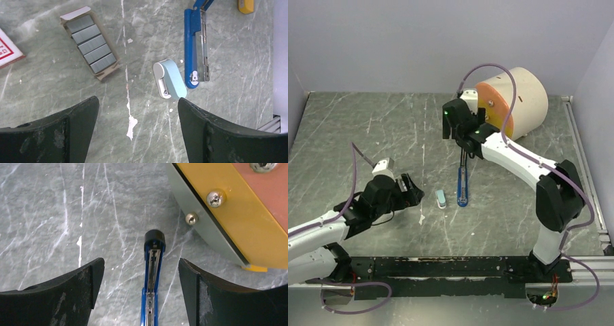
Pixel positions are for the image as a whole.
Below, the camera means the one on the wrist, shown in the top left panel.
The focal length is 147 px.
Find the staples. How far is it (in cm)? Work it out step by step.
Position in the image: (91, 44)
Edges: (73, 11), (111, 72)
Span in the image = √((111 - 73)² + (72 - 11)²) = 72 px
Real span ≈ 8.4 cm
Depth = focal length · real span / span in the image = 147 · 8.4 / 72 = 17.1 cm
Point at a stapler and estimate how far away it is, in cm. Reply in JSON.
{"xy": [194, 51], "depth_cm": 28.2}
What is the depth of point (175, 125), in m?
0.276
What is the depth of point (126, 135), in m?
0.222
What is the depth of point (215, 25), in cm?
33.6
